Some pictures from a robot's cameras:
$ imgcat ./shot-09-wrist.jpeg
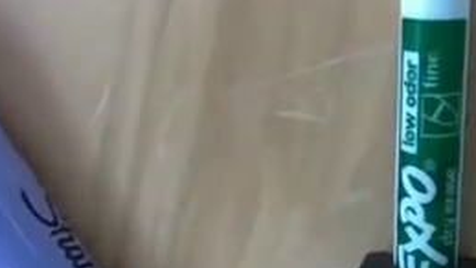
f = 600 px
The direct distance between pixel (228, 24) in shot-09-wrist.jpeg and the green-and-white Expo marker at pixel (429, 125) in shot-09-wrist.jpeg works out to 3.4 centimeters.
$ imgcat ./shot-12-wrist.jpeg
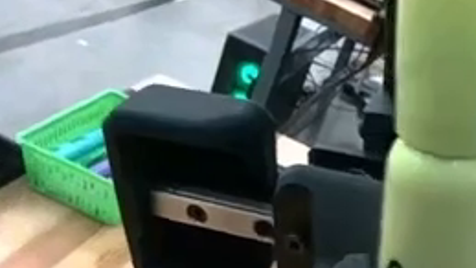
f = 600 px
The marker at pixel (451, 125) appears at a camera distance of 7.5 centimeters.
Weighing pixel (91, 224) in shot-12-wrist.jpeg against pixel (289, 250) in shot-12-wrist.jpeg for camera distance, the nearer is pixel (289, 250) in shot-12-wrist.jpeg.
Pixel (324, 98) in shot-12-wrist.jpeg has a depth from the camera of 269.5 centimeters.
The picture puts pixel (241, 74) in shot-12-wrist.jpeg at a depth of 232.1 centimeters.
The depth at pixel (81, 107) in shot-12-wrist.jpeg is 66.5 centimeters.
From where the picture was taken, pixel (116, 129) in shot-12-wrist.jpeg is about 16.4 centimeters away.
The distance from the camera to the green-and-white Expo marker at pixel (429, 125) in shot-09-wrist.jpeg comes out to 7.8 centimeters.
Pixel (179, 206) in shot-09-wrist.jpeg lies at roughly 10.5 centimeters from the camera.
